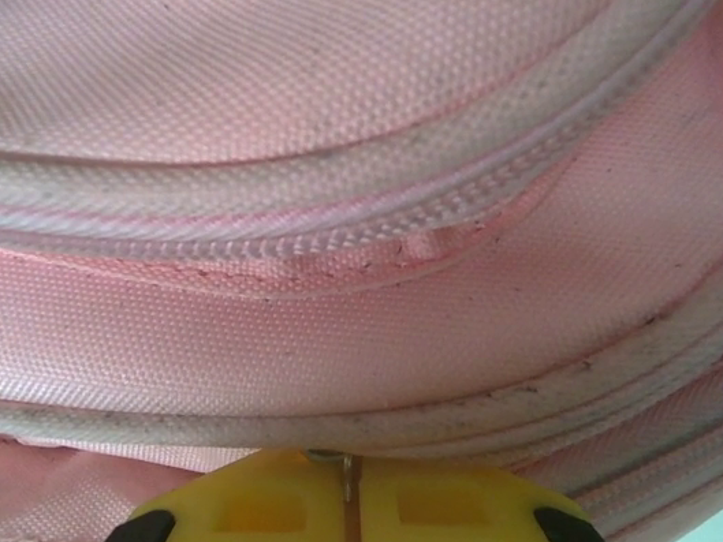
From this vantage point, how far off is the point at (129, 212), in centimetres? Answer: Roughly 6.6 centimetres
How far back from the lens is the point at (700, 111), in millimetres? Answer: Roughly 77 millimetres
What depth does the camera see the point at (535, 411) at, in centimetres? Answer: Roughly 8.2 centimetres
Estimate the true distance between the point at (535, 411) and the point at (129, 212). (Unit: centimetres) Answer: Roughly 6.4 centimetres
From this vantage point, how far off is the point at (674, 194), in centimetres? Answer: Roughly 7.8 centimetres
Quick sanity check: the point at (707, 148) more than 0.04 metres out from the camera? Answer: Yes
